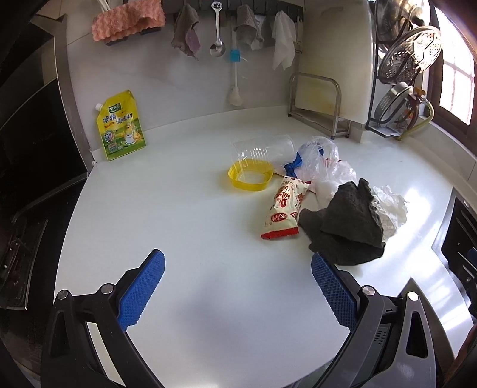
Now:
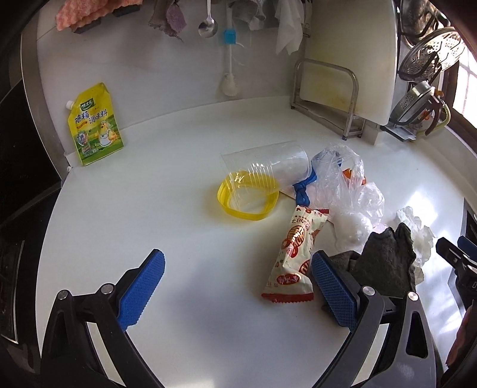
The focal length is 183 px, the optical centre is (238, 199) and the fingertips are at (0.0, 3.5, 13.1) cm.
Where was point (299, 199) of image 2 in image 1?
[288, 175]
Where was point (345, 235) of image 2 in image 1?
[323, 197]
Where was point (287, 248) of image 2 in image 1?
[277, 197]
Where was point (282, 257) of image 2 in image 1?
[274, 203]
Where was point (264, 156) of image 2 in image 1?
[261, 143]
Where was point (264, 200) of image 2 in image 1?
[263, 177]
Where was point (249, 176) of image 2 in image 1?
[251, 157]
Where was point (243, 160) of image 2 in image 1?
[247, 146]
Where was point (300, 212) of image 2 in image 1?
[287, 179]
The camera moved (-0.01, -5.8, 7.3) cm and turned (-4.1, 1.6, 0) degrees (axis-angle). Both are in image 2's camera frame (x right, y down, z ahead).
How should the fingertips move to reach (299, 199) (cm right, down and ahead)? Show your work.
In image 1: (288, 175)
Lens distortion: small
Corrected for the turn = (288, 175) rotated by (4.1, -1.6, 0) degrees = (283, 162)
Shift in y = 162 - 199 = -37 px
Pixels from centre = 162 - 199 = -37 px
Depth = (focal length * move down - pixels from centre * move ahead) / shift = (183 * (-5.8) - (-37) * 7.3) / (-37) = (-1061.4 - (-270.1)) / (-37) = -791.3 / (-37) = 21.4 cm
Right of the camera ≈ 7.3 cm
Down from the camera ≈ 0.0 cm
Offset = (right, down, depth) - fingertips = (7.3, 0.0, 21.4) - (0.0, 3.5, 13.1) = (7.3, -3.5, 8.3) cm
Would closing now pinch that exact spot? no
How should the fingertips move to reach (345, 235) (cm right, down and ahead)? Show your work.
In image 1: (323, 197)
Lens distortion: too large to triangulate
Estimated depth ≈ 16.7 cm
Right of the camera ≈ 11.2 cm
Down from the camera ≈ 3.7 cm
Offset = (right, down, depth) - fingertips = (11.2, 3.7, 16.7) - (0.0, 3.5, 13.1) = (11.2, 0.2, 3.6) cm
Would closing now pinch that exact spot? no
